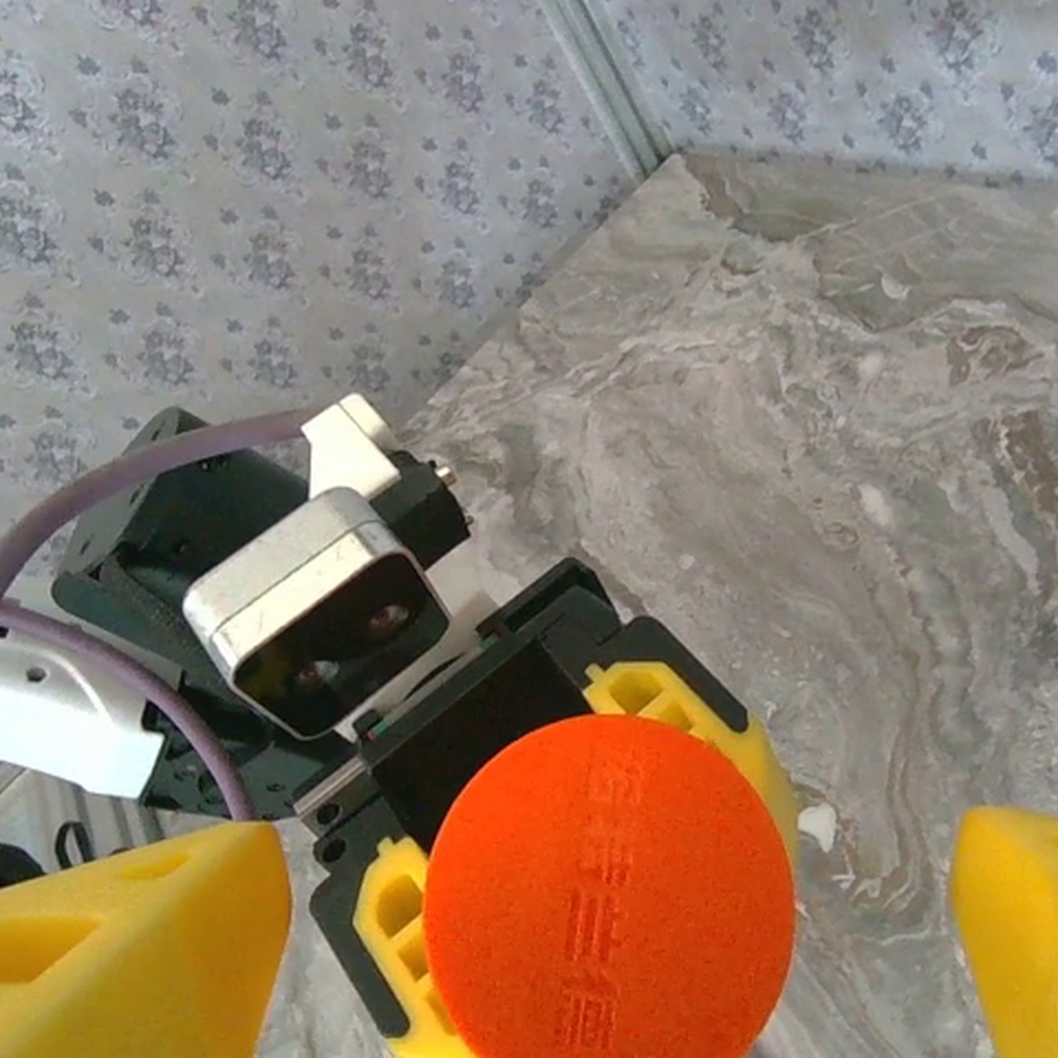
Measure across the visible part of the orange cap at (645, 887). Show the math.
Real size ≈ 4.8 cm
Edge pixels: (426, 887), (790, 887)
Size in the image = 790 − 426 = 364 px
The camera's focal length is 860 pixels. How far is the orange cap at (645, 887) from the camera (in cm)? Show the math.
Distance = focal length × real size ÷ size in the image = 860 × 4.8 ÷ 364 = 11.3 cm
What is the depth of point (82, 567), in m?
0.233
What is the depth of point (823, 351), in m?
0.570
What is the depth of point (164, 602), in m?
0.236
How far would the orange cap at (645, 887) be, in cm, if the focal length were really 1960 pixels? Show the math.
Distance = focal length × real size ÷ size in the image = 1960 × 4.8 ÷ 364 = 25.8 cm
